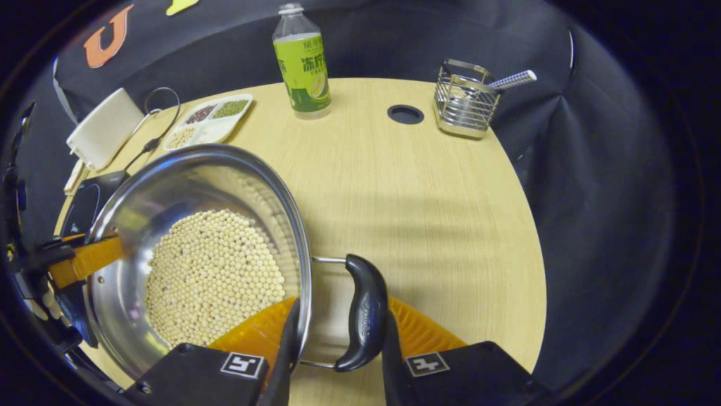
**Work out how far the table seen at <431, 221> is from the camera's viewpoint.**
About 22.3 cm.

**What distance is there between the pot seen at <183, 186> and the table seen at <431, 221>?**
About 26.5 cm.

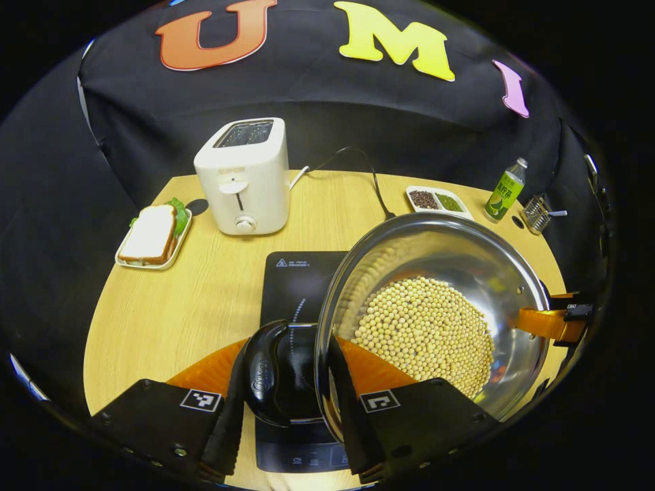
**Work out how far the steel pot seen at <463, 251> is from the camera's viewpoint.**
About 21.5 cm.

**What distance is there between the white toaster seen at <245, 178> and the sandwich plate seen at <152, 235>?**
About 19.4 cm.

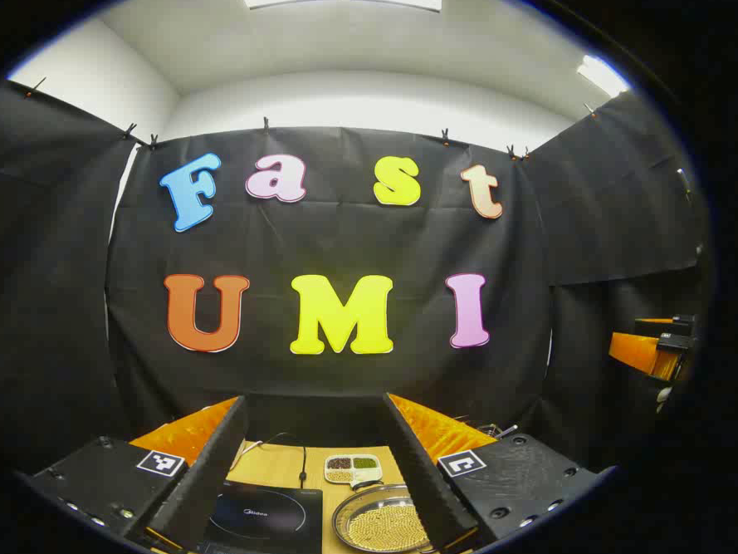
**Work out how far the surface at <227, 199> is from the camera's viewpoint.**
About 77.1 cm.

**What distance is there between the surface at <298, 299> and the surface at <286, 314>?**
About 6.4 cm.

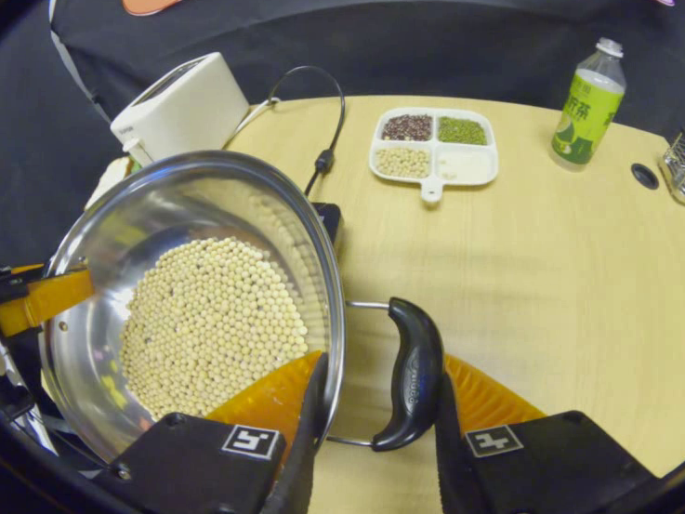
**Work out how far the green bottle seen at <584, 109> is from the camera's viewpoint.**
About 21.2 cm.

**What distance is there between the surface at <528, 209> and the green bottle seen at <584, 109>?**
About 15.9 cm.

